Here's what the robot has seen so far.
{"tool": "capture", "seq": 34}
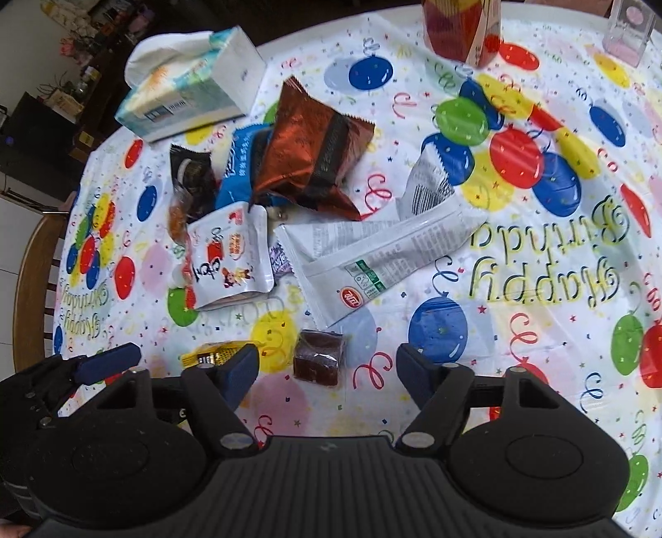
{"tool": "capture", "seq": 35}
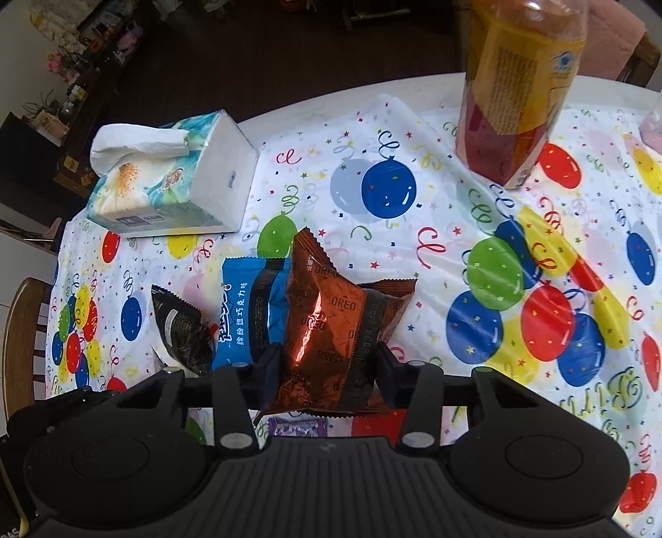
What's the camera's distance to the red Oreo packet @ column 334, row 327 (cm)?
13
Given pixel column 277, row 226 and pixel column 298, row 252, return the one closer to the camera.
pixel column 298, row 252
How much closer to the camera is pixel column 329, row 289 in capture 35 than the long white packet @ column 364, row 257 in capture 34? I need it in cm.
4
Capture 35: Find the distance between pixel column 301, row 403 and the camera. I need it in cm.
13
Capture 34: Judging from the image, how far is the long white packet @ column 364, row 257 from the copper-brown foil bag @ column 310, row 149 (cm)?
7
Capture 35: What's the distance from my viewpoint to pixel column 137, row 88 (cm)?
186
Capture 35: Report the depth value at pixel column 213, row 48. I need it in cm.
165
